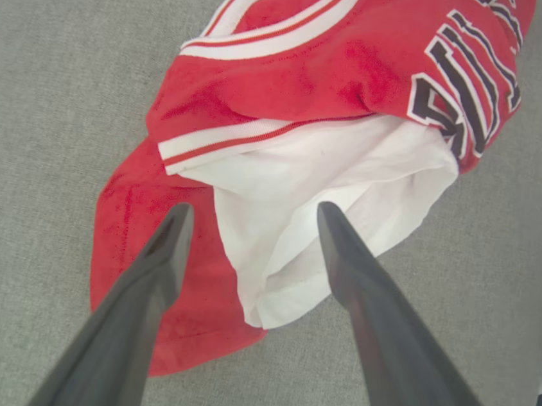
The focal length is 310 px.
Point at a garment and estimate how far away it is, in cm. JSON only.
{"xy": [264, 139], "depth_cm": 17.1}
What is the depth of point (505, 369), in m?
0.192
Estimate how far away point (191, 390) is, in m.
0.179
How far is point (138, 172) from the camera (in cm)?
17.2
